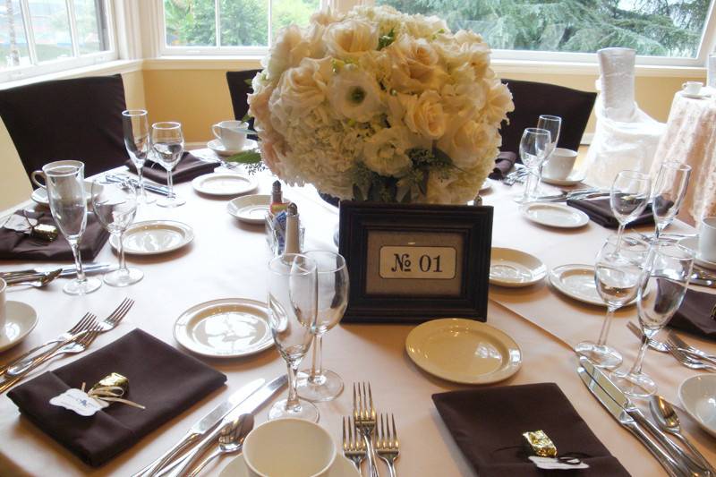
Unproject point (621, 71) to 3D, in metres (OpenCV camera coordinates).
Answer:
(1.76, -1.12, 3.71)

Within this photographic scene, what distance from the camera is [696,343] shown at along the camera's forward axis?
3.45 feet

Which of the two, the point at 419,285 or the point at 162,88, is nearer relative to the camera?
the point at 419,285

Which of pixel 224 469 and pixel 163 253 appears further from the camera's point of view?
pixel 163 253

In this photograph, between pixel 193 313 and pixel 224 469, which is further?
pixel 193 313

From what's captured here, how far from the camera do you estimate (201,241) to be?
4.33 ft

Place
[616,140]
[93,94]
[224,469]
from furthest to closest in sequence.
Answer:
1. [616,140]
2. [93,94]
3. [224,469]

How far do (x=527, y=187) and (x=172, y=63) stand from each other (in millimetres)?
2874

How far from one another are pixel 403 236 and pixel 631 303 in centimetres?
52

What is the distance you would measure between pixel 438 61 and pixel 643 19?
16.5ft

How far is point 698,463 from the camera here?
75 cm

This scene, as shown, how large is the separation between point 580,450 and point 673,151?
311 centimetres

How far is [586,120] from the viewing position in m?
2.18

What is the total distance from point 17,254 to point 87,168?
2.97 ft

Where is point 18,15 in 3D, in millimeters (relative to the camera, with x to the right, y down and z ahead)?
(-1647, -1080, 2693)

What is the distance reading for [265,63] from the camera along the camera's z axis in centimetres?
109

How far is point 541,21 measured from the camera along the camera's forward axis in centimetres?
487

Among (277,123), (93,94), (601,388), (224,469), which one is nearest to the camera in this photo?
(224,469)

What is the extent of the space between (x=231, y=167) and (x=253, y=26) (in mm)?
2569

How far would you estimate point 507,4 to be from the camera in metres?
4.76

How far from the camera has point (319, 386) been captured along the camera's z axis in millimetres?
861

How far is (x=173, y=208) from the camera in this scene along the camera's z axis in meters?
1.49

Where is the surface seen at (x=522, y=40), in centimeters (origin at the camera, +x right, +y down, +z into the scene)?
(145, -174, 490)
